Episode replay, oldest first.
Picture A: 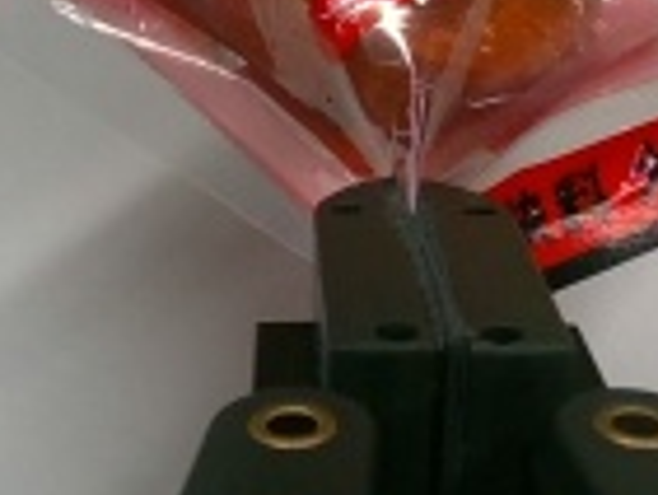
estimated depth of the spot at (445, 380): 85 mm
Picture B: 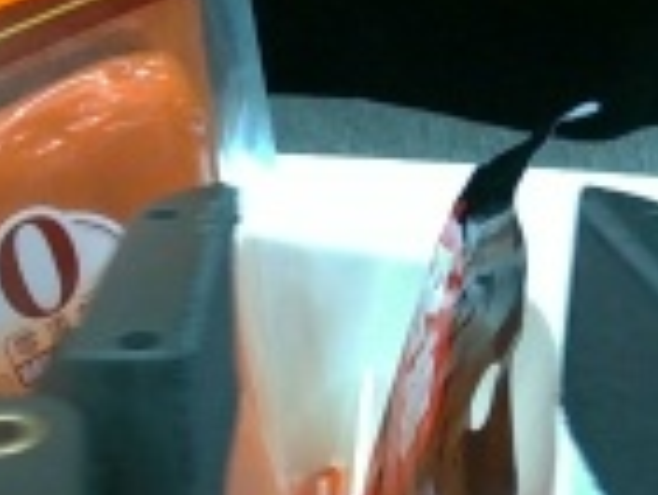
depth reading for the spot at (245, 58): 180 mm
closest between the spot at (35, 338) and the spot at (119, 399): the spot at (119, 399)
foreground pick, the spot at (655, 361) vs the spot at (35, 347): the spot at (655, 361)
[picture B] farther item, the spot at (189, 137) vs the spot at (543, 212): the spot at (543, 212)
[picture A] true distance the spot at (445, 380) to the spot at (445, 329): 5 mm
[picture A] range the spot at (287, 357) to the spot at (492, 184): 38 mm
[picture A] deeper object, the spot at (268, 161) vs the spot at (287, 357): the spot at (268, 161)
